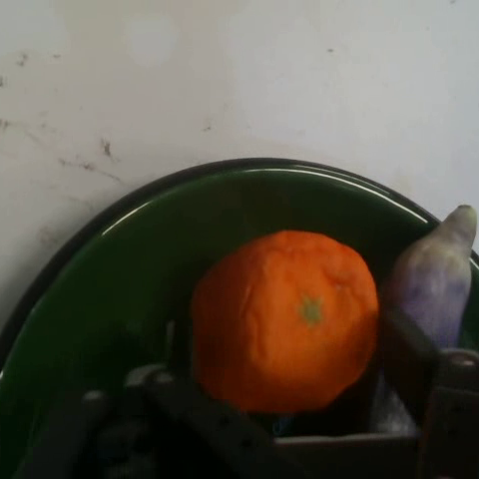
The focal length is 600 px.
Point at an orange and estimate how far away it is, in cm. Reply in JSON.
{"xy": [287, 298], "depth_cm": 19.3}
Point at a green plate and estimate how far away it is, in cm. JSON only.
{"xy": [107, 298], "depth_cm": 21.1}
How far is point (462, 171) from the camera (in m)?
0.303
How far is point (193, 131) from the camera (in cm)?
25.8
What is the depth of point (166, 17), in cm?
27.1
